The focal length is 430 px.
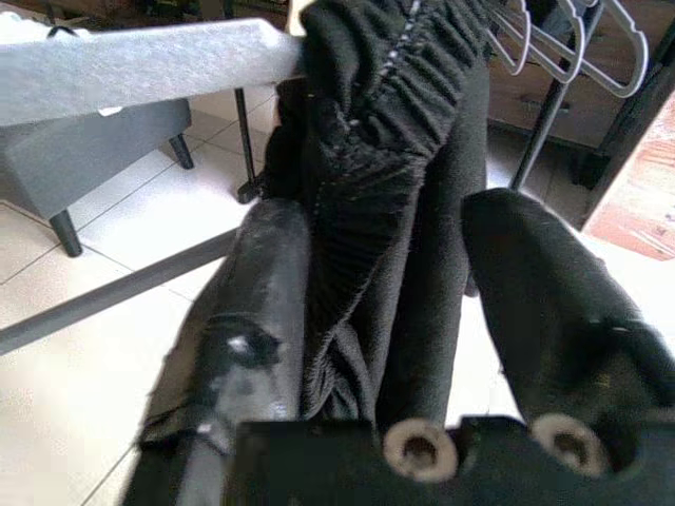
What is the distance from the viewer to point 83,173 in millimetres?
950

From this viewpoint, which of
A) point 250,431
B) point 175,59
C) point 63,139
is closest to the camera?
point 250,431

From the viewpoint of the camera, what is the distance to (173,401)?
6.9cm

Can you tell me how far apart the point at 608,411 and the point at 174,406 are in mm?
73

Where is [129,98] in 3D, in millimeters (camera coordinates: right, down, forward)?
(-41, -29, 83)

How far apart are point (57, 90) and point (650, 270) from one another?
4.109 feet

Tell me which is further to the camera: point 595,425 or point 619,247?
point 619,247

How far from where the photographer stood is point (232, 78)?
8.7cm

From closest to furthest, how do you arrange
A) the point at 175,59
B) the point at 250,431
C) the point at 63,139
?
the point at 250,431, the point at 175,59, the point at 63,139

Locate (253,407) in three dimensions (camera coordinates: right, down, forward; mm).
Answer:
(-14, 29, 73)

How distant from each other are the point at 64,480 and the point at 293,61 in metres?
0.890

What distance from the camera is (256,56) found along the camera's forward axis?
3.40 inches

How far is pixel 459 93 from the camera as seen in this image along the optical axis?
94 millimetres

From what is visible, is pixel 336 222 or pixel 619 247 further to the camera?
pixel 619 247

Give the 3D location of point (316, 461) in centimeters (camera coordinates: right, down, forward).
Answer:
(-0.2, 2.9, 5.5)

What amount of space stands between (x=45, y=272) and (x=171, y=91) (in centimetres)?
111.4

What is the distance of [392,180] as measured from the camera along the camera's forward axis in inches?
3.61

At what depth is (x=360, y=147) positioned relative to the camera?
87 millimetres

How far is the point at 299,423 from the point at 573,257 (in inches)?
2.00

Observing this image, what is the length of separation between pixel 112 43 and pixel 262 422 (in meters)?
0.072

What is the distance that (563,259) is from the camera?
6.7 cm

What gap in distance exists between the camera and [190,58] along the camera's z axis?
8.3cm

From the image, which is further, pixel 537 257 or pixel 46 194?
pixel 46 194
